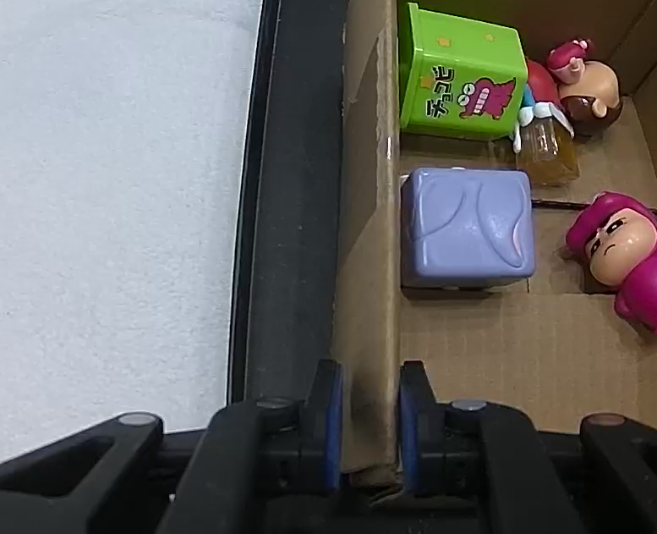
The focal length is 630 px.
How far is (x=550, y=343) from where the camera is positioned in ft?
0.77

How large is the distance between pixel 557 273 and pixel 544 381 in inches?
1.85

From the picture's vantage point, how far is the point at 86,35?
0.954 ft

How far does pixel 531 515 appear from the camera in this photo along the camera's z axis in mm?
67

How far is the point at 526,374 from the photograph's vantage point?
231mm

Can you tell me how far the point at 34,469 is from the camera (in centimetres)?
7.7

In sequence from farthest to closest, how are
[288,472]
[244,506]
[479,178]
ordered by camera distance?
[479,178] → [288,472] → [244,506]

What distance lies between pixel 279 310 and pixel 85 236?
87 millimetres

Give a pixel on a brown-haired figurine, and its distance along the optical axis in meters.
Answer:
(587, 83), 0.256 meters

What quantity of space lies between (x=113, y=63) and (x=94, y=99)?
0.02 meters

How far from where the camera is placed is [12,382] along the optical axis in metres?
0.22

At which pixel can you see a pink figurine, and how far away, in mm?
(632, 257), 217 mm

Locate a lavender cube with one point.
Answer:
[468,228]

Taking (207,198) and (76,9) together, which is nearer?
(207,198)

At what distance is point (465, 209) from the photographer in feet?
0.69

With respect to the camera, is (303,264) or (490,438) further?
(303,264)

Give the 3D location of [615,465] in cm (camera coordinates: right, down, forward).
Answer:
(3.8, 2.7, 7.6)

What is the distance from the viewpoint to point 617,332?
23.8cm

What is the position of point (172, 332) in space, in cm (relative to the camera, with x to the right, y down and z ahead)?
(-6.0, 2.5, 23.8)

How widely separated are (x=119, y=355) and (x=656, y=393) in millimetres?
216

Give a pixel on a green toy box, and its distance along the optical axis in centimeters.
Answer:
(458, 76), 22.8 centimeters
